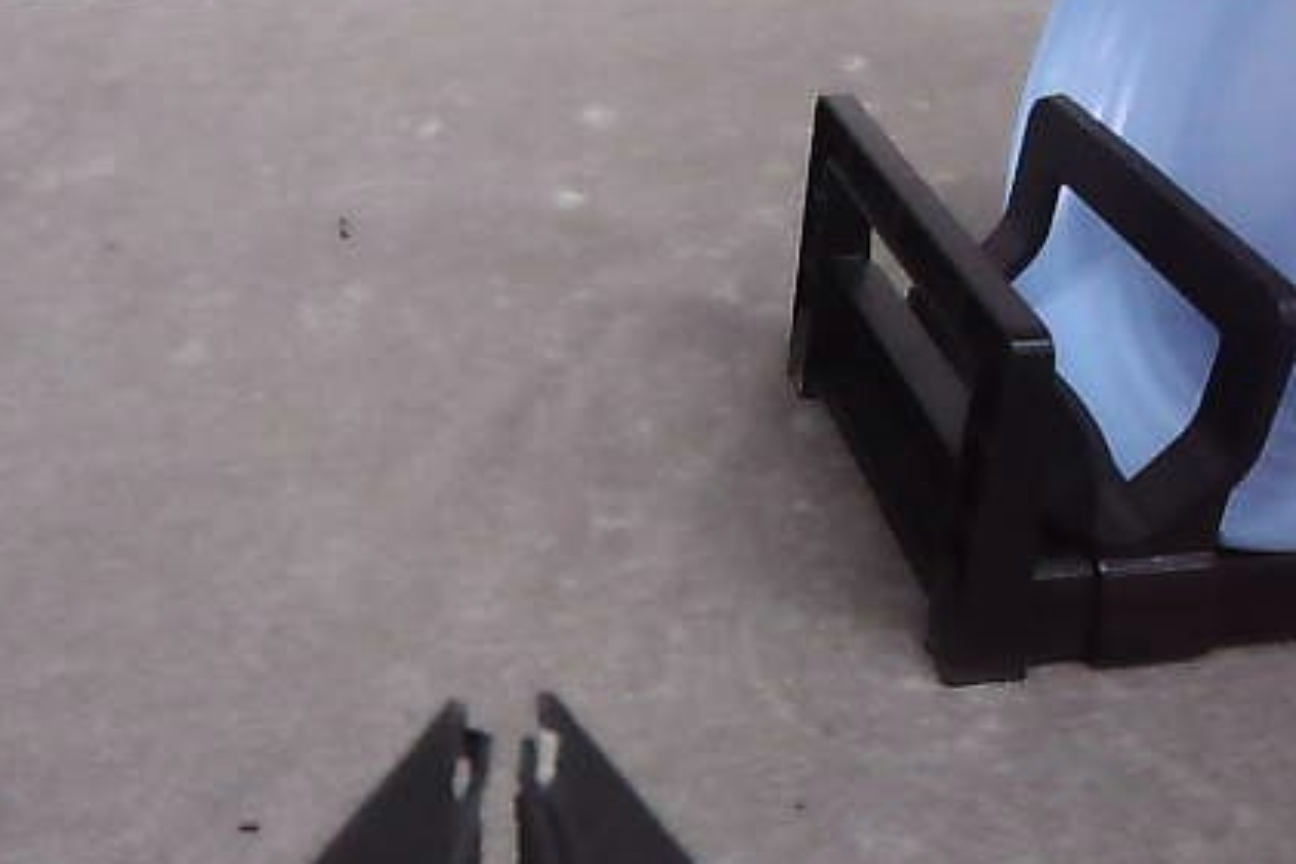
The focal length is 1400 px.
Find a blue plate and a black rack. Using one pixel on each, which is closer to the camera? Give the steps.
Blue plate: at (1251, 7), depth ≈ 33.2 cm
Black rack: at (1047, 553), depth ≈ 28.0 cm
Depths: 28.0 < 33.2
Answer: black rack
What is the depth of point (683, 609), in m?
0.30
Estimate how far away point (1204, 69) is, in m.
0.34
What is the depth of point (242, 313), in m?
0.42
